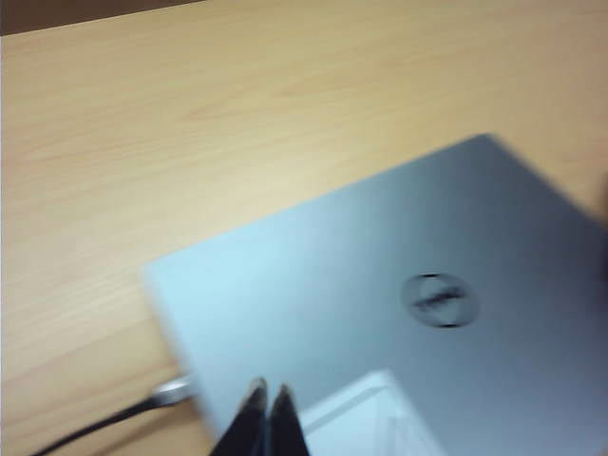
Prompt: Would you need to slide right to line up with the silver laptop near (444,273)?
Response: yep

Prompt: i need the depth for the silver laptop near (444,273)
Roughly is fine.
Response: It's about 30 centimeters away.

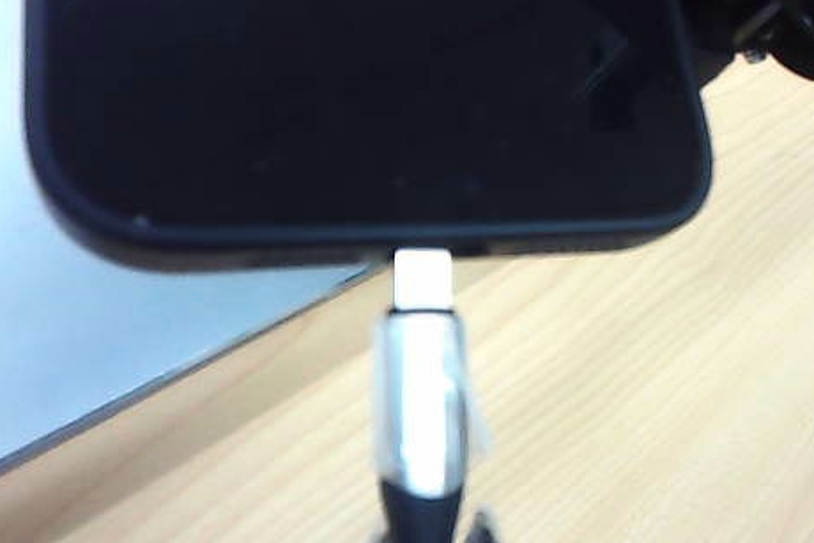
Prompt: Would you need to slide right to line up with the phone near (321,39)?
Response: nope

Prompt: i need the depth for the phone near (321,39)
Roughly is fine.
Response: It's about 9 centimeters away.

